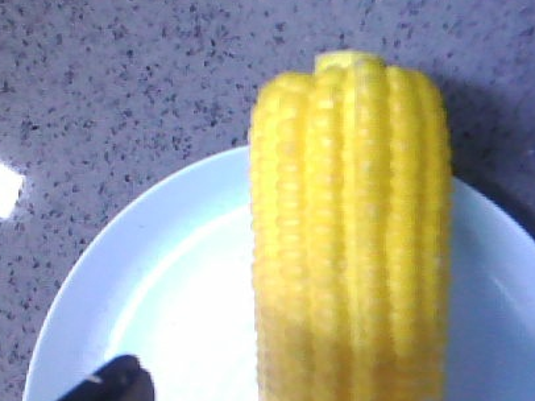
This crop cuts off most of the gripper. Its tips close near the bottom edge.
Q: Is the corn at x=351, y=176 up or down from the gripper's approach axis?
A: up
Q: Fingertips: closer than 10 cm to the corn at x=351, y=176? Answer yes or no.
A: yes
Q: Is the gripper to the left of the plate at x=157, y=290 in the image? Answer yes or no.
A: no
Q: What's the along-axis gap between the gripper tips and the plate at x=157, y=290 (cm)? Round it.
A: 10
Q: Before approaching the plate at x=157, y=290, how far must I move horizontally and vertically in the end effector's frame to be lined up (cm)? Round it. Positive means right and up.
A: -7, -3
